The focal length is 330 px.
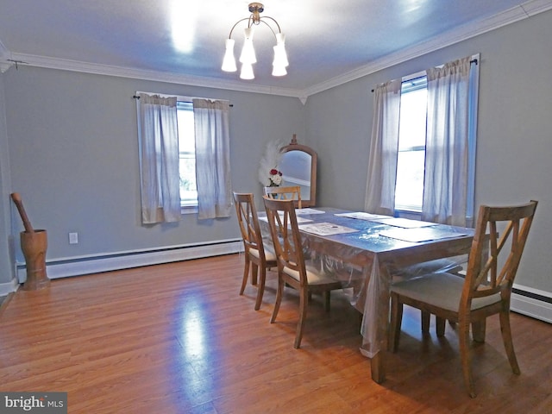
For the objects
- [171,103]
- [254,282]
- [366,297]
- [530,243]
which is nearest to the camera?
[366,297]

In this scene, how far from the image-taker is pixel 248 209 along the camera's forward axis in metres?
2.71

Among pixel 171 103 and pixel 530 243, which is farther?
pixel 171 103

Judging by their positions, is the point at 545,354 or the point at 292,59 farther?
the point at 292,59

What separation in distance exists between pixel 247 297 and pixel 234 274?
0.73 metres

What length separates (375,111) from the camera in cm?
375

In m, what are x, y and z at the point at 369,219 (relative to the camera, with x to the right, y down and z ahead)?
(0.79, 0.11, 2.78)

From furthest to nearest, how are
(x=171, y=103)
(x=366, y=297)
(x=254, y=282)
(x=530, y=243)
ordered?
(x=171, y=103)
(x=254, y=282)
(x=530, y=243)
(x=366, y=297)

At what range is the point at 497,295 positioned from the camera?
1.81m

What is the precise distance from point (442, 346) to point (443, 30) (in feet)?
8.62

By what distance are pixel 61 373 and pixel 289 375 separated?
130 cm

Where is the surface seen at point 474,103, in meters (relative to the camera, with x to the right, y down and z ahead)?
(1.72, -0.89, 2.85)

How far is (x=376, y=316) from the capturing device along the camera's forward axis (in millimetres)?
1722

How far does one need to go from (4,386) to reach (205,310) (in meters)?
1.31

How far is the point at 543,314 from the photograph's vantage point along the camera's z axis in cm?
247

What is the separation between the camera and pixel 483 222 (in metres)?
1.52

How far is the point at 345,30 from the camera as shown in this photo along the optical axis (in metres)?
2.87

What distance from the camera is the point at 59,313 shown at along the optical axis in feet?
8.93

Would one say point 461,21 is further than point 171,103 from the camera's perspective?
No

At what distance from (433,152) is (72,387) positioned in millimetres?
3279

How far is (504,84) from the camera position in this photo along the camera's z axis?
265 centimetres

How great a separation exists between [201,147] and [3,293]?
2.54 meters

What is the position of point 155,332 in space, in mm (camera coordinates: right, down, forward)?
(-864, 901, 2367)
